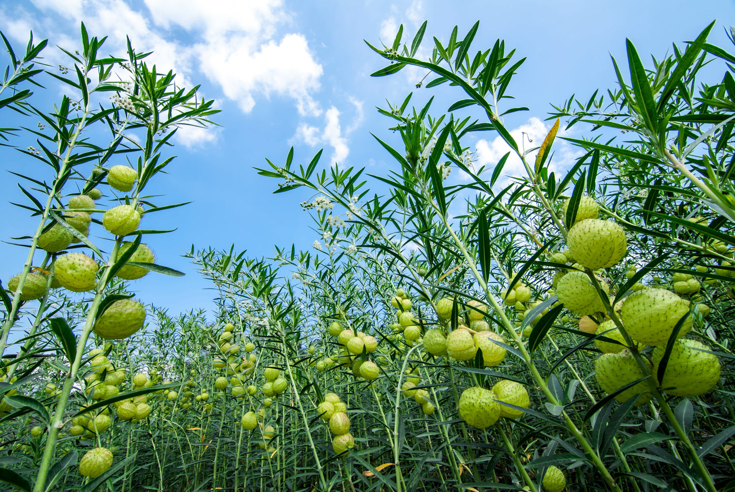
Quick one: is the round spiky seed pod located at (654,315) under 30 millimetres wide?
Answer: No.
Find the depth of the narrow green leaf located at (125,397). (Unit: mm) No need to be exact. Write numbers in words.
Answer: Three hundred sixteen millimetres.
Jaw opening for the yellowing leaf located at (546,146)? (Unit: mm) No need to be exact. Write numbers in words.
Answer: Twelve millimetres.
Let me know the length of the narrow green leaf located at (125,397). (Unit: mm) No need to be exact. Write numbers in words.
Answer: Ninety-six millimetres.
